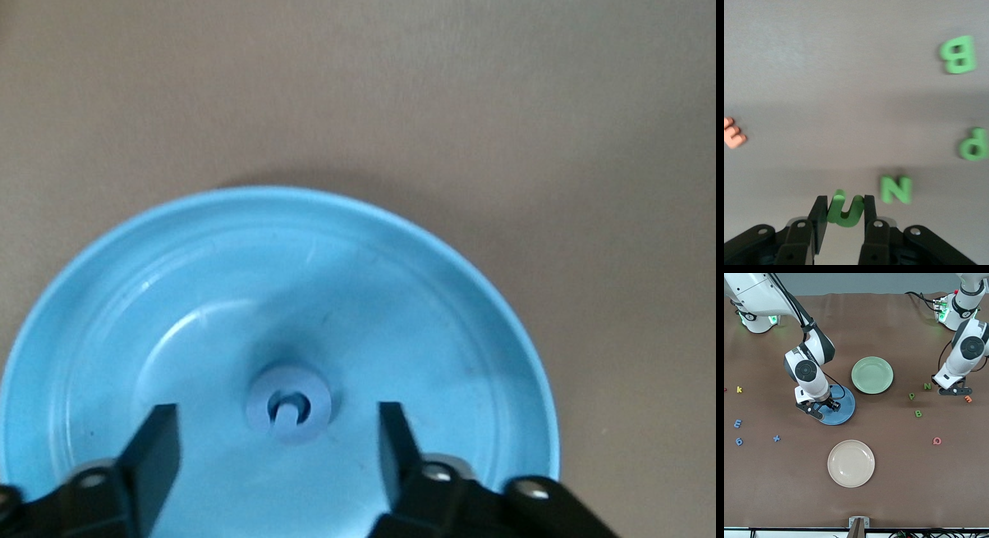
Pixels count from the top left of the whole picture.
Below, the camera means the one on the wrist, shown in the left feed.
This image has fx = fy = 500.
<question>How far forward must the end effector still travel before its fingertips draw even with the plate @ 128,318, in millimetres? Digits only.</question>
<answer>23</answer>
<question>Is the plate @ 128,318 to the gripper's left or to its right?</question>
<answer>left</answer>
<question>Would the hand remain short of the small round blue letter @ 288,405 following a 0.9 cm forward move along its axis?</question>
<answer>yes</answer>
